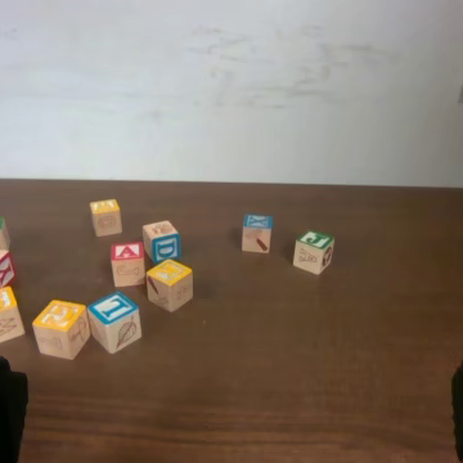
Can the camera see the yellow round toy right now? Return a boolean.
false
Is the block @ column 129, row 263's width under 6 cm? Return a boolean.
true
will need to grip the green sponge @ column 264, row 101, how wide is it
The camera can't see the green sponge from here.
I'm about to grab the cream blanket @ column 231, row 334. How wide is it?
I can't spot any cream blanket.
